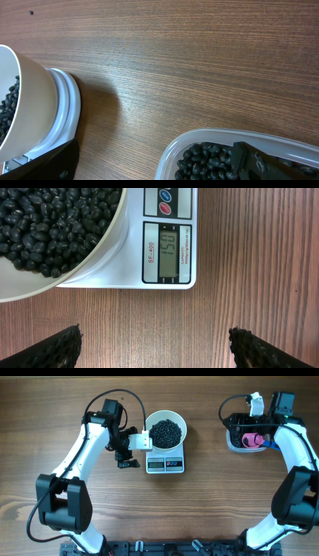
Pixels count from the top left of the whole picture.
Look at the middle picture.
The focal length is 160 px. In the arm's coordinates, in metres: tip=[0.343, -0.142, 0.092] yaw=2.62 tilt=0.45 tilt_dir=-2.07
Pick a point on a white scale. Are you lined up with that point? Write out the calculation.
White scale: pixel (125, 248)
Where the gripper would land: (159, 305)
Offset right in the image: about -0.038 m
Offset up in the image: about 0.065 m
Image right, in the arm's axes = (cos(yaw), sin(yaw)) = (cos(2.62), sin(2.62)) = (-0.867, 0.498)
Image up, in the arm's axes = (-sin(yaw), cos(yaw)) = (-0.498, -0.867)
Move = offset right * image right + offset up * image up = -0.038 * (-0.867, 0.498) + 0.065 * (-0.498, -0.867) = (0.001, -0.075) m
New position = tip + move = (0.343, -0.142) + (0.001, -0.075) = (0.344, -0.217) m
Distance to move = sqrt(0.001^2 + (-0.075)^2) = 0.075 m
Lined up (within 0.02 m)? 0.075 >= 0.02, so no
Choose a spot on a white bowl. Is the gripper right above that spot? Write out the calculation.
White bowl: pixel (60, 273)
Where the gripper would land: (159, 305)
Offset right in the image: about -0.090 m
Offset up in the image: about 0.037 m
Image right, in the arm's axes = (cos(yaw), sin(yaw)) = (cos(2.62), sin(2.62)) = (-0.867, 0.498)
Image up, in the arm's axes = (-sin(yaw), cos(yaw)) = (-0.498, -0.867)
Move = offset right * image right + offset up * image up = -0.090 * (-0.867, 0.498) + 0.037 * (-0.498, -0.867) = (0.060, -0.077) m
New position = tip + move = (0.343, -0.142) + (0.060, -0.077) = (0.403, -0.219) m
Distance to move = sqrt(0.060^2 + (-0.077)^2) = 0.098 m
Lined up (within 0.02 m)? 0.098 >= 0.02, so no
